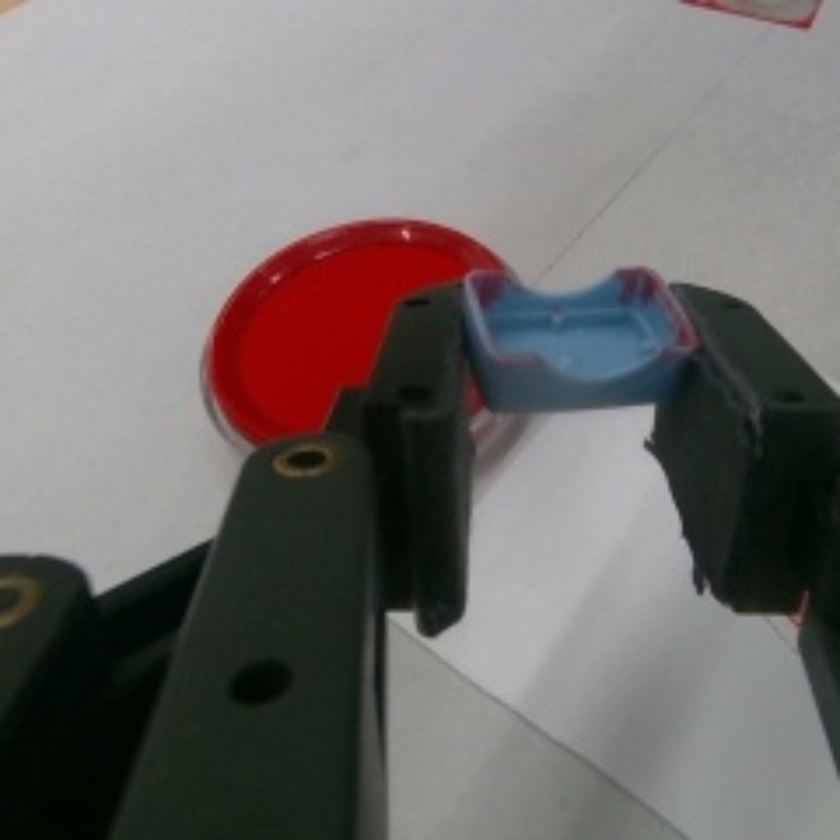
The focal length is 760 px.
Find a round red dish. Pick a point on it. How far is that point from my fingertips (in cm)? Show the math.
Where the fingertips would meet: at (548, 387), depth ~ 10.8 cm
Round red dish: at (306, 316), depth ~ 18.9 cm
Ahead = object depth - fingertip depth = 18.9 - 10.8 = 8.1 cm
Right of the fingertips ~ -5.6 cm
Down from the fingertips ~ -2.1 cm
Distance = sqrt(ahead**2 + right**2 + down**2) = sqrt(8.1**2 + (-5.6)**2 + (-2.1)**2) = 10.1 cm
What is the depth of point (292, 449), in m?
0.076
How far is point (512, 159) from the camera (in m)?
0.240
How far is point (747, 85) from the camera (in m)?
0.253
